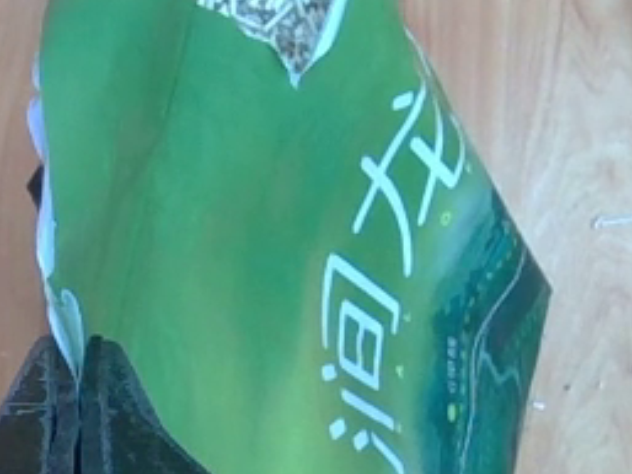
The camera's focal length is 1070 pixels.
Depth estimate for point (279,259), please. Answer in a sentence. The image puts point (279,259) at a depth of 0.211 m.
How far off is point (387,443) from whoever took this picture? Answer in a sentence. The estimated depth of point (387,443) from the camera is 0.249 m.
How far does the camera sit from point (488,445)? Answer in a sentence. The camera is separated from point (488,445) by 0.318 m.
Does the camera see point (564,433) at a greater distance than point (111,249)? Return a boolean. True
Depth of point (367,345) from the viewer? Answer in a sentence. Along the camera's viewing axis, point (367,345) is 0.249 m out.
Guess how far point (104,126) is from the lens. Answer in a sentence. Seen from the camera, point (104,126) lies at a depth of 0.148 m.
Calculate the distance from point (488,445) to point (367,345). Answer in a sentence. The Euclidean distance from point (488,445) to point (367,345) measures 0.086 m.
